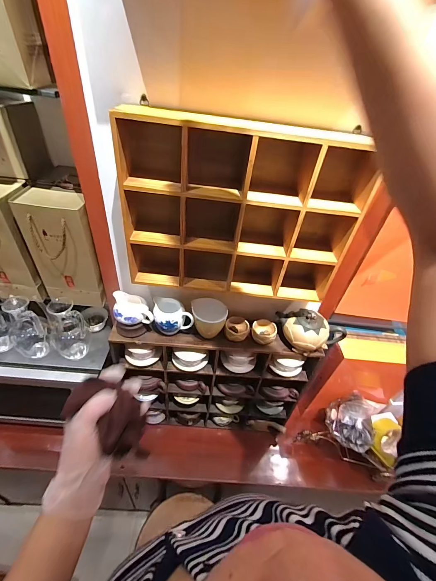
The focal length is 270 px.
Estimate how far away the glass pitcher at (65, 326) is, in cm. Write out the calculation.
Edge pixels: (64, 299), (73, 360)
Actual size ≈ 15.6 cm
Apparent size = √((73 − 64)² + (360 − 299)²) = 62 px
Distance from the camera = focal length × actual size / apparent size = 270 × 15.6 / 62 = 67.9 cm
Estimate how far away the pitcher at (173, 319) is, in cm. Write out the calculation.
Edge pixels: (153, 316), (192, 316)
Actual size ≈ 9.4 cm
Apparent size = 192 − 153 = 39 px
Distance from the camera = focal length × actual size / apparent size = 270 × 9.4 / 39 = 65.1 cm
